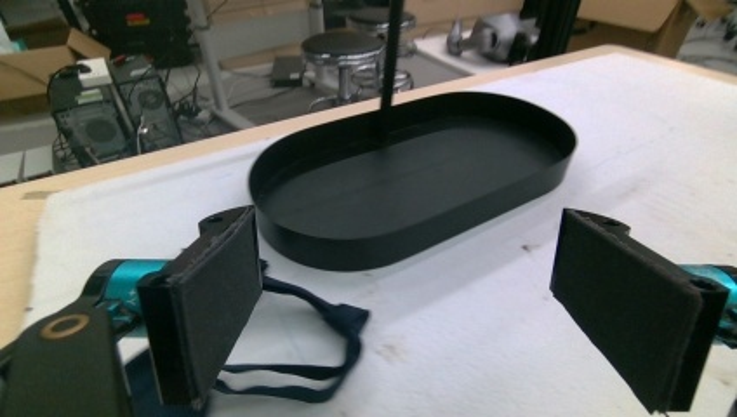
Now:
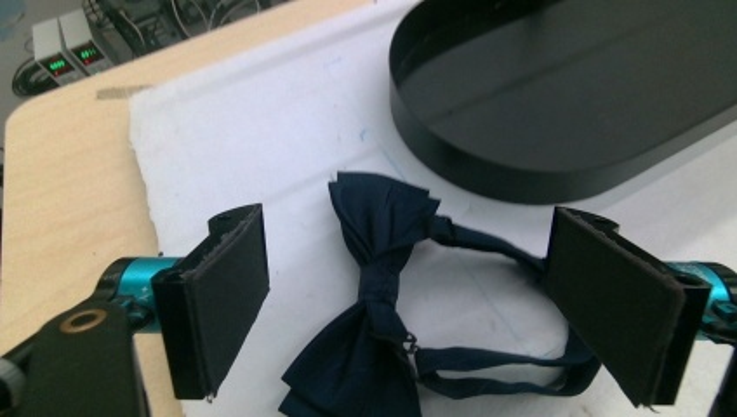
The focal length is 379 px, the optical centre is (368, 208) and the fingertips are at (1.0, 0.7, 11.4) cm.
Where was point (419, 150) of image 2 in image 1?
[267, 235]
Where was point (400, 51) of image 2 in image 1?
[268, 169]
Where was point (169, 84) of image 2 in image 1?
[88, 186]
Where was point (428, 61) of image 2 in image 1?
[296, 177]
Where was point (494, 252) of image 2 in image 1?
[292, 295]
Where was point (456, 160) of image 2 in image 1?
[291, 241]
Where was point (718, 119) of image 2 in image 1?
[483, 205]
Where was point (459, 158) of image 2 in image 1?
[294, 239]
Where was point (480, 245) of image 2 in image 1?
[283, 289]
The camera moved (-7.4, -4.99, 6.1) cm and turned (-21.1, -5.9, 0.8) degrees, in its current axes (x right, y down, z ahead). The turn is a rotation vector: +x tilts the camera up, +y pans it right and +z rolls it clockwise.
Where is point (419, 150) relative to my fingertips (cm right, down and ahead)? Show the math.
In image 1: (267, 235)
Lens distortion: small
Without the rotation = (267, 235) rotated by (21.1, 5.9, -0.8) degrees = (304, 94)
Shift in x = 304 - 419 = -115 px
Pixels from centre = 304 - 368 = -64 px
Depth = (focal length * move right - pixels from centre * move ahead) / shift = (379 * (-7.4) - (-64) * 6.1) / (-115) = (-2804.6 - (-390.4)) / (-115) = -2414.2 / (-115) = 21.0 cm
Right of the camera = (x - centre x) * depth / focal length = (419 - 368) * 21.0 / 379 = 2.8 cm
Down from the camera = (y - centre y) * depth / focal length = (150 - 208) * 21.0 / 379 = -3.2 cm
From the fingertips = (right, down, depth) - fingertips = (2.8, -3.2, 21.0) - (1.0, 0.7, 11.4) = (1.8, -3.9, 9.6) cm
Is that point where the fingertips would close? no
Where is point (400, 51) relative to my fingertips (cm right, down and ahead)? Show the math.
In image 1: (268, 169)
Lens distortion: small
Without the rotation = (268, 169) rotated by (21.1, 5.9, -0.8) degrees = (299, 19)
Shift in x = 299 - 400 = -101 px
Pixels from centre = 299 - 368 = -69 px
Depth = (focal length * move right - pixels from centre * move ahead) / shift = (379 * (-7.4) - (-69) * 6.1) / (-101) = (-2804.6 - (-420.9)) / (-101) = -2383.7 / (-101) = 23.6 cm
Right of the camera = (x - centre x) * depth / focal length = (400 - 368) * 23.6 / 379 = 2.0 cm
Down from the camera = (y - centre y) * depth / focal length = (51 - 208) * 23.6 / 379 = -9.8 cm
From the fingertips = (right, down, depth) - fingertips = (2.0, -9.8, 23.6) - (1.0, 0.7, 11.4) = (1.0, -10.5, 12.2) cm
Is that point where the fingertips would close? no
